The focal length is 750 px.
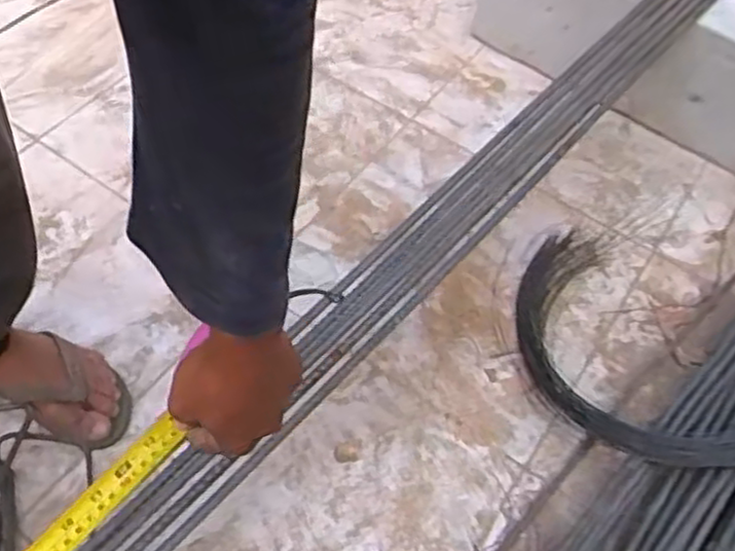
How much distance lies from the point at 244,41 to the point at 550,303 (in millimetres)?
786

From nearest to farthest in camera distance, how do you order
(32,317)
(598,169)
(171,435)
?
(171,435) < (32,317) < (598,169)

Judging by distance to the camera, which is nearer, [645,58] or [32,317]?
[32,317]

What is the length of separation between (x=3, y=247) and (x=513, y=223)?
70.6 cm

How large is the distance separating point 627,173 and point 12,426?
3.123 ft

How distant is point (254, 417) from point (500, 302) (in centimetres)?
60.3

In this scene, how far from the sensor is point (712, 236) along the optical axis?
1160 mm

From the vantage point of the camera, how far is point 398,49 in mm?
1322

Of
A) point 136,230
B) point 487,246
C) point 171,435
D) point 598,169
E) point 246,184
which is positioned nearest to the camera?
point 246,184

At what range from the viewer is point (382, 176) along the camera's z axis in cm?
113.3

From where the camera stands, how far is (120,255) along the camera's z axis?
1.002 metres

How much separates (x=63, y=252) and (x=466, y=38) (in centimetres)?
80.2

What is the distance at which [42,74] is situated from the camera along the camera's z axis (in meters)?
1.158

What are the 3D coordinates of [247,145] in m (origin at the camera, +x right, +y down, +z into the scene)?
(-0.057, -0.061, 0.353)

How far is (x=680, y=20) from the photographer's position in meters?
1.176

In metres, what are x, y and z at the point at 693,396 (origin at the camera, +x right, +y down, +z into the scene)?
(0.394, 0.148, 0.971)

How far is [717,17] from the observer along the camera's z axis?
46.41 inches

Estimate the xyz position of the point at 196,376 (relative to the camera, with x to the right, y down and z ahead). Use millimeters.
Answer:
(-105, 62, 451)

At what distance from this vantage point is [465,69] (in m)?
1.353

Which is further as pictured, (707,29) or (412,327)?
(707,29)

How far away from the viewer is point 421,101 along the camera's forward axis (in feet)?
4.113

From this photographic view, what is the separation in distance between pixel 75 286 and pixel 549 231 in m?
0.659

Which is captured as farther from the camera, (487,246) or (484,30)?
(484,30)
